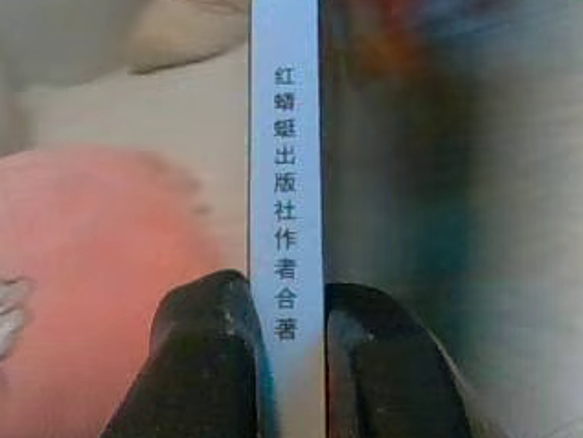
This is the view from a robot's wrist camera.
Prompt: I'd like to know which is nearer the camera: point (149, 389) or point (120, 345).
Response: point (149, 389)

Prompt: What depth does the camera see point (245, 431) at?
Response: 6.7 cm

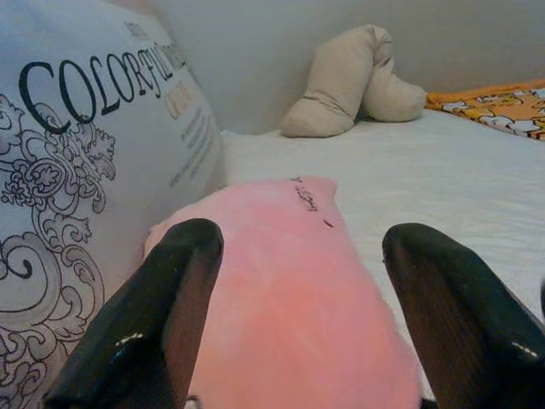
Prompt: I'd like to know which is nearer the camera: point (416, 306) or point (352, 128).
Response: point (416, 306)

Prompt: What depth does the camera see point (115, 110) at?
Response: 37.1 cm

